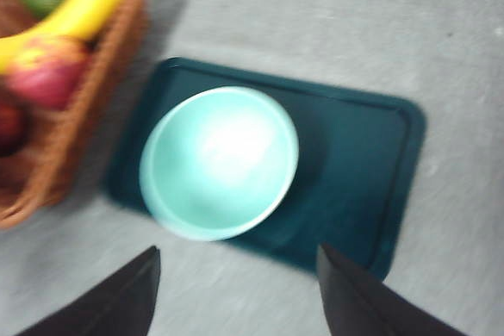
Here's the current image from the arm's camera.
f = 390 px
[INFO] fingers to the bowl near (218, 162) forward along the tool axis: 230 mm
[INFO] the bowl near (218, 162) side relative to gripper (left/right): left
